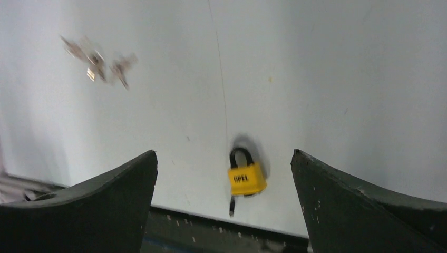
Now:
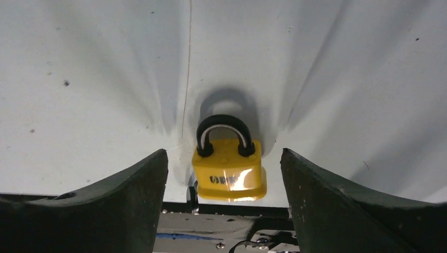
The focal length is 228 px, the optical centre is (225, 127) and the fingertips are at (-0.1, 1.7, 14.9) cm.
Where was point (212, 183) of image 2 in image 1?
[235, 182]
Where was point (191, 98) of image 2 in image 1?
[228, 142]
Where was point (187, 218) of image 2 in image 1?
[234, 241]
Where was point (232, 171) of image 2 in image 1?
[243, 172]
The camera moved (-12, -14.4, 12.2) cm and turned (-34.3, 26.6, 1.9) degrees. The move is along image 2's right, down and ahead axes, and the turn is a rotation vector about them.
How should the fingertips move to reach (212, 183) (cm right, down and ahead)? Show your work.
Same point in image 1: (235, 182)
Lens distortion: small
With the camera's turn undone = (235, 182) rotated by (34.3, -26.6, -1.9) degrees = (117, 38)
Disparity in y = 38 - 183 = -145 px
Pixels from centre = 38 - 127 = -89 px
Depth = (focal length · move down - pixels from centre · move ahead) / disparity = (228 · (-14.4) - (-89) · 12.2) / (-145) = (-3283.2 - (-1085.8)) / (-145) = -2197.4 / (-145) = 15.2 cm
Right of the camera = (x - centre x) · depth / focal length = (212 - 225) · 15.2 / 228 = -0.9 cm
Down from the camera = (y - centre y) · depth / focal length = (183 - 127) · 15.2 / 228 = 3.7 cm
From the fingertips = (right, down, depth) - fingertips = (-0.9, 3.7, 15.2) - (-0.1, 1.7, 14.9) = (-0.8, 2.0, 0.3) cm
Between the fingers? maybe
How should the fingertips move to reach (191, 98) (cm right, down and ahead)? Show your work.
Same point in image 1: (228, 142)
Lens distortion: small
With the camera's turn undone = (228, 142) rotated by (34.3, -26.6, -1.9) degrees = (99, -16)
Disparity in y = -16 - 98 = -114 px
Pixels from centre = -16 - 127 = -143 px
Depth = (focal length · move down - pixels from centre · move ahead) / disparity = (228 · (-14.4) - (-143) · 12.2) / (-114) = (-3283.2 - (-1744.6)) / (-114) = -1538.6 / (-114) = 13.5 cm
Right of the camera = (x - centre x) · depth / focal length = (191 - 225) · 13.5 / 228 = -2.0 cm
Down from the camera = (y - centre y) · depth / focal length = (98 - 127) · 13.5 / 228 = -1.7 cm
From the fingertips = (right, down, depth) - fingertips = (-2.0, -1.7, 13.5) - (-0.1, 1.7, 14.9) = (-1.9, -3.4, -1.4) cm
Between the fingers? no
